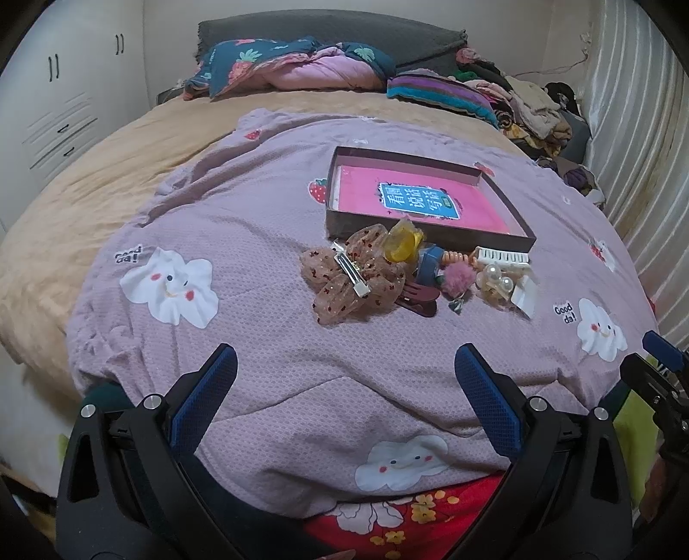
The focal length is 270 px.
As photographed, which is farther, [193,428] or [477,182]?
[477,182]

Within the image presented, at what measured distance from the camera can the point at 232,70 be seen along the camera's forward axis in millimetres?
930

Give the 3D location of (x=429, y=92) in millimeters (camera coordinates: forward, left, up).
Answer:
(1033, -418, 898)

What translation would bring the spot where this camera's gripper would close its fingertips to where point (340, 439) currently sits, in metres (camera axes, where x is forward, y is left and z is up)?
(0.052, 0.003, -0.096)

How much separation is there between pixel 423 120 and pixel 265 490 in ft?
3.48

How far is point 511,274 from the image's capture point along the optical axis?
0.28 m

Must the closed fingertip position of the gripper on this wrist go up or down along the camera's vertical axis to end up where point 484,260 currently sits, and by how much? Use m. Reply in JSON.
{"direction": "up", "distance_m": 0.052}

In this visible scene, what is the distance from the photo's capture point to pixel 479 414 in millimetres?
80

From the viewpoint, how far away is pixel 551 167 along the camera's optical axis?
4.138 ft

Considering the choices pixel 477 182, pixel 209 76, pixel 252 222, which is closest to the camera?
pixel 252 222

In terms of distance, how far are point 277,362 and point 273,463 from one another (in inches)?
3.47

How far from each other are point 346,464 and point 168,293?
253mm

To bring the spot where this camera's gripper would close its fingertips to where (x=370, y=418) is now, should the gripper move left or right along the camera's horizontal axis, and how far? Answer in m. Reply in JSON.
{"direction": "right", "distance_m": 0.021}

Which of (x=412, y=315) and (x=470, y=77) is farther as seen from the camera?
(x=470, y=77)

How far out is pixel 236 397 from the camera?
0.632 feet

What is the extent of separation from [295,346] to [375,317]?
8.1cm

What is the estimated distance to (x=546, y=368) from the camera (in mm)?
218

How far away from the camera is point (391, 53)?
57.95 inches

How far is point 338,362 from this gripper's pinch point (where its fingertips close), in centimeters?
9.5

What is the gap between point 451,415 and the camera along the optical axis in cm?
19.4

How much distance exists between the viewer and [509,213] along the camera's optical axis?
38.3 centimetres

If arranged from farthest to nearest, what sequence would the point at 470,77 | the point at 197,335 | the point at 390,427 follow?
the point at 470,77 → the point at 197,335 → the point at 390,427

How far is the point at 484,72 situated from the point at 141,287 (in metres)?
2.21

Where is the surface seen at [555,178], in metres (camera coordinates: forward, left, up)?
(0.641, -0.714, 0.327)

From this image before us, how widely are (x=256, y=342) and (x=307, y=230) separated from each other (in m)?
0.16

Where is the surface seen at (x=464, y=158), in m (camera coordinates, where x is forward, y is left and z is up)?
(0.579, -0.305, 0.295)

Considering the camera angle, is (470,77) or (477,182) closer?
(477,182)
